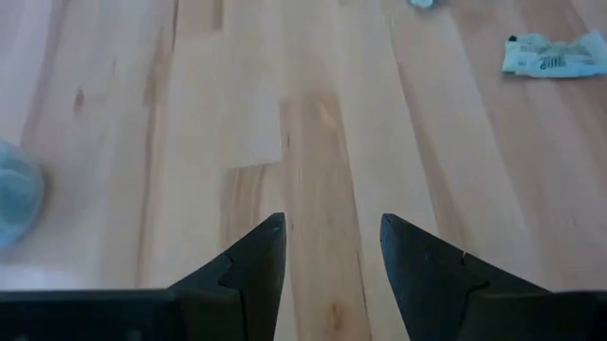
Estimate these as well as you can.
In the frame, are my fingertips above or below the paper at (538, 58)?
Below.
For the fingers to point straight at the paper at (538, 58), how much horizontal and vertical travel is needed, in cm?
Right 13.6 centimetres and up 5.8 centimetres.
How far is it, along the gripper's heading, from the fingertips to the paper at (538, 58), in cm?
11.0 centimetres.
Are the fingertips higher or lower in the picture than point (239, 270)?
Higher.
